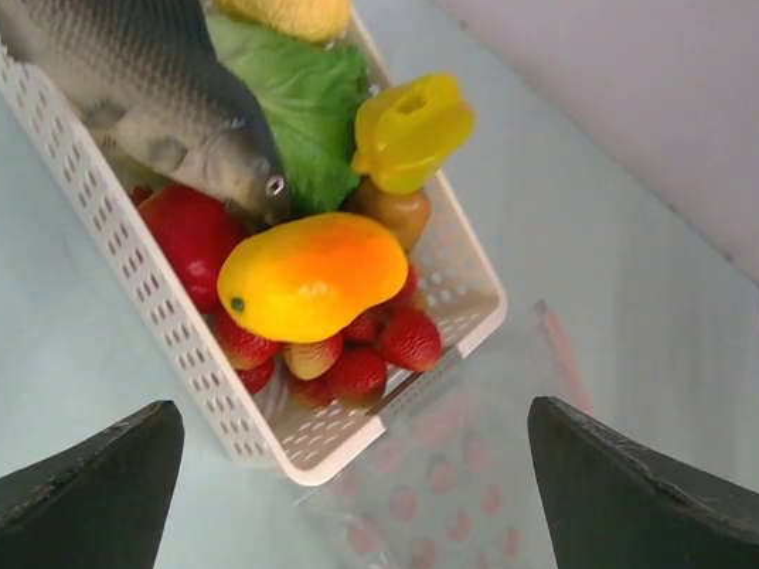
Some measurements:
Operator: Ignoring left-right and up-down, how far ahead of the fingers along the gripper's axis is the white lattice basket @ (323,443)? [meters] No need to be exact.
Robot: Around 0.09 m.
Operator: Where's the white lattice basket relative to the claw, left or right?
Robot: Left.
